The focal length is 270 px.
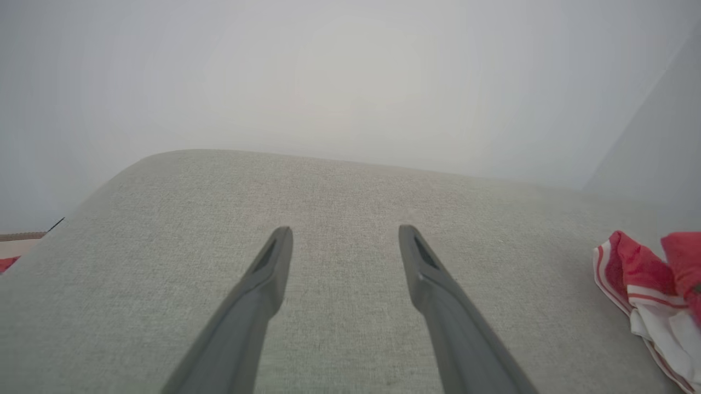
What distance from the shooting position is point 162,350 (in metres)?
0.17

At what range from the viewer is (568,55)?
0.51 m

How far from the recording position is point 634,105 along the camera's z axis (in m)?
0.57

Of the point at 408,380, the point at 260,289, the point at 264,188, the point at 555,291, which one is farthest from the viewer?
the point at 264,188

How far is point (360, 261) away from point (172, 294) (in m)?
0.15

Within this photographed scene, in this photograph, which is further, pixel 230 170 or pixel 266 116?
pixel 266 116

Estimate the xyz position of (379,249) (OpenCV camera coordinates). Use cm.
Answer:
(2.9, 6.0, 25.3)

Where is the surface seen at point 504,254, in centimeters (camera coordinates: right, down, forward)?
(15.3, 6.8, 26.0)

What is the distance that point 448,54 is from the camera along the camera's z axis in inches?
19.81

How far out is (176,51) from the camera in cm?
49.1

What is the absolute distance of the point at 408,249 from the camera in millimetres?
89

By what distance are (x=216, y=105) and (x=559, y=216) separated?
612 millimetres

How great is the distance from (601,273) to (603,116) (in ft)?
1.80

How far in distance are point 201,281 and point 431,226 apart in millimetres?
221

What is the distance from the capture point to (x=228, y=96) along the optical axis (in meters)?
0.54

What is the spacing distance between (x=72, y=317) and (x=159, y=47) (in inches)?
19.34

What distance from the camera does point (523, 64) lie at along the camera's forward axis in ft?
1.70

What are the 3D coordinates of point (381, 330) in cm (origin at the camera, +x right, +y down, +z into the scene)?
(2.4, 10.5, 19.1)

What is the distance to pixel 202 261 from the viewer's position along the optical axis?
0.23m

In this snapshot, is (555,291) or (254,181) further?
(254,181)

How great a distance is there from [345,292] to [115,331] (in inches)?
6.33

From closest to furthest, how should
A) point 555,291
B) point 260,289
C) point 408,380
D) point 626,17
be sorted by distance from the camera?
1. point 260,289
2. point 408,380
3. point 555,291
4. point 626,17

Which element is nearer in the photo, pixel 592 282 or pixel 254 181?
pixel 592 282
